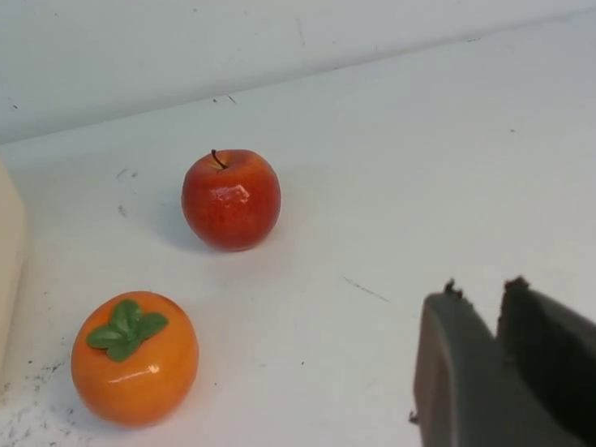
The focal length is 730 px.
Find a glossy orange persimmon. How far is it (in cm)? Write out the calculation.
Position in the image: (135, 358)
Endpoints: (75, 339), (195, 379)
Size in the image = sqrt((195 - 75)**2 + (379 - 339)**2) = 126 px
Physical size ~ 8.1 cm
Depth = focal length * physical size / size in the image = 730 * 8.1 / 126 = 46.9 cm
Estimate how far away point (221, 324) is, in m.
0.533
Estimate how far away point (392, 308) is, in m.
0.502
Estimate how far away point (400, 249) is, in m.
0.550
